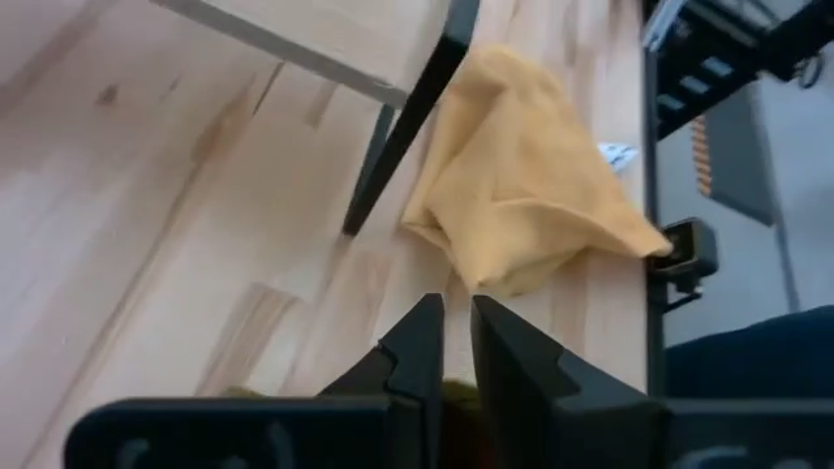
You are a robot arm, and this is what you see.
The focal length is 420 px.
[request] I'm aiming for the yellow knitted cloth located at (521, 184): left or right from here?
[reply] Right
[request] In gripper-forward terms, how far away is the small white tag located at (615, 155) from the tips?
[reply] 387 mm
[request] What is the remaining forward travel for the fingers to reach the yellow knitted cloth located at (521, 184)?
[reply] 272 mm
[request] How far should you strafe to line up with the small white tag located at (615, 155)?
[reply] Right 210 mm
